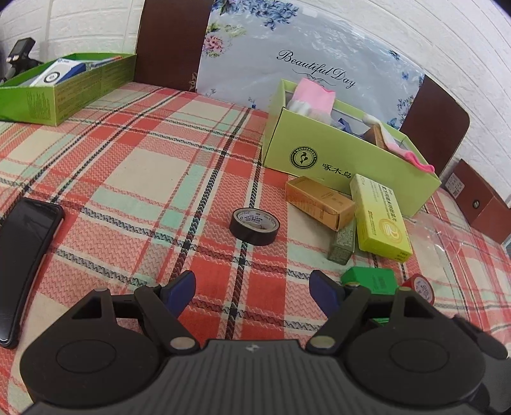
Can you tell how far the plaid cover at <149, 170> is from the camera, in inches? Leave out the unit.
10.1

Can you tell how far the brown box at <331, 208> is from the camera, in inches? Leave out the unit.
9.3

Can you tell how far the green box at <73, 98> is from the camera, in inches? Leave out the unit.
11.0

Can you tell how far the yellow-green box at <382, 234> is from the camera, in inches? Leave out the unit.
9.1

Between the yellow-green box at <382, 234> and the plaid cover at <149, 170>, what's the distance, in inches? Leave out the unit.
10.7

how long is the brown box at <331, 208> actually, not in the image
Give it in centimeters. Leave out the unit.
8.6

